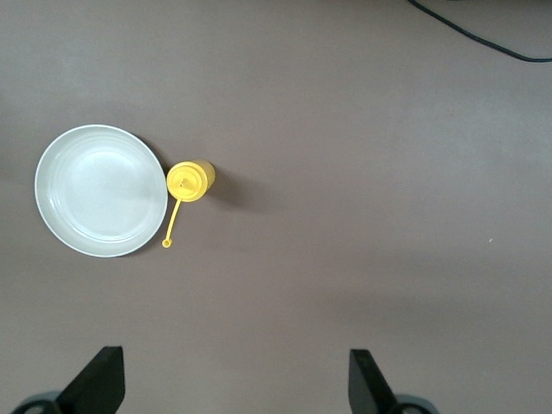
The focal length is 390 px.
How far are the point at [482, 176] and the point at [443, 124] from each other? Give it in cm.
About 10.3 centimeters.
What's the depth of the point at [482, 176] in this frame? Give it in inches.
About 23.6 inches.
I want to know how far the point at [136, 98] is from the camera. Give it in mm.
About 569 millimeters.
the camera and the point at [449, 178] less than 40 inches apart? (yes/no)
Yes.
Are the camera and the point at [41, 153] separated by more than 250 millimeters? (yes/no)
Yes.
